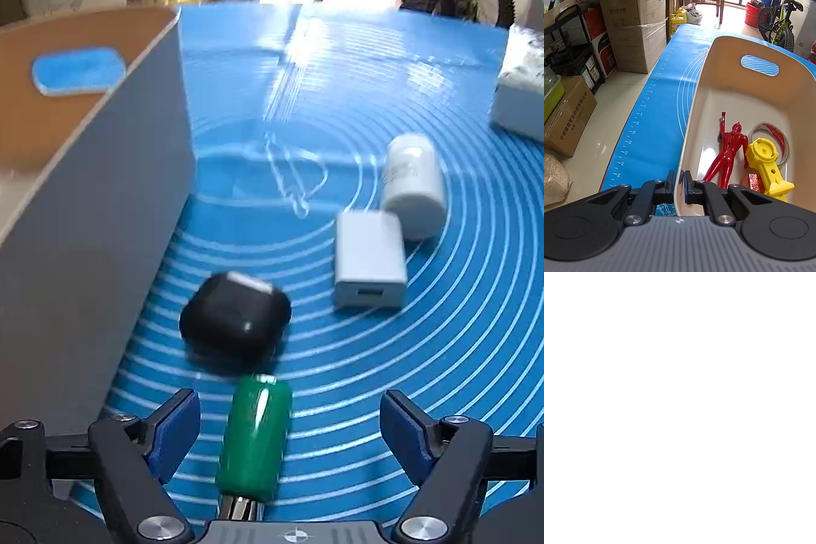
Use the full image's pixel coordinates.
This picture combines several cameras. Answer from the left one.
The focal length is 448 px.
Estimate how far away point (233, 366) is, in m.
0.220
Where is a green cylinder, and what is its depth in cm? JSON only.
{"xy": [255, 439], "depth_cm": 18.0}
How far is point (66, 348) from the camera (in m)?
0.157
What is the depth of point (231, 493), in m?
0.170
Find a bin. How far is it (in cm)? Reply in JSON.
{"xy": [59, 248], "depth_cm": 14.0}
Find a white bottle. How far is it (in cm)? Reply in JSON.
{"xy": [413, 194], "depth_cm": 23.2}
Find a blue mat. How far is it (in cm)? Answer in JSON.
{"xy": [537, 295], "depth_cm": 23.8}
